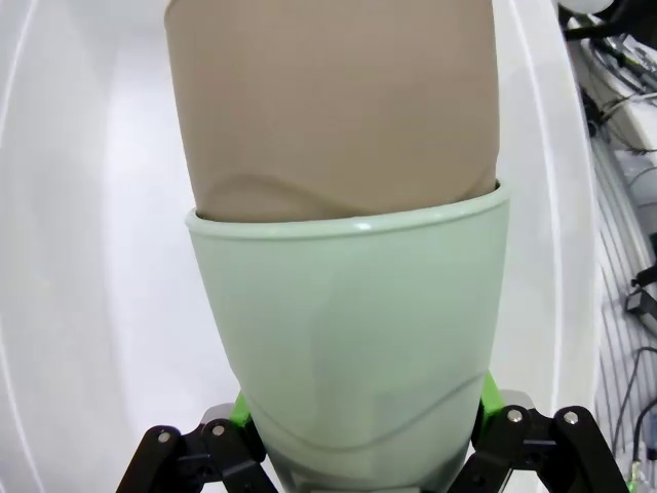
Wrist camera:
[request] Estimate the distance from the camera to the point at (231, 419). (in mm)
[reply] around 100 millimetres
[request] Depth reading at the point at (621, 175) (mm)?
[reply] around 630 millimetres
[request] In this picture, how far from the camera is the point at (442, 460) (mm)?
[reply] around 89 millimetres
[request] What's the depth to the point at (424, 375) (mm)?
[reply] around 71 millimetres
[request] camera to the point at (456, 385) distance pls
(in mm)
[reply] around 77 millimetres
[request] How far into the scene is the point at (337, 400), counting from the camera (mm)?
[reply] around 72 millimetres
